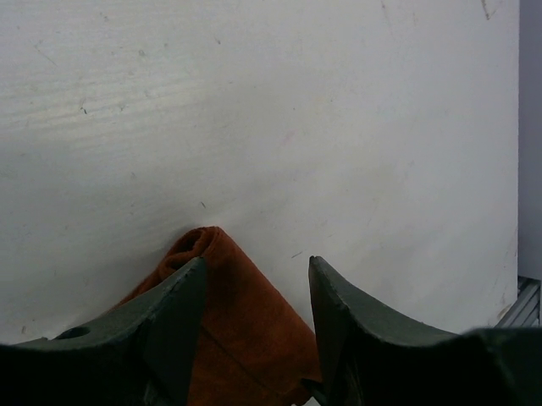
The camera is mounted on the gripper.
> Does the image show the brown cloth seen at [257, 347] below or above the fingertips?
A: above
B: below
B
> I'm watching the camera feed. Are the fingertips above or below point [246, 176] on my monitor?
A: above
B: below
B
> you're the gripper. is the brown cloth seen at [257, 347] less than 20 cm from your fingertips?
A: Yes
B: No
A
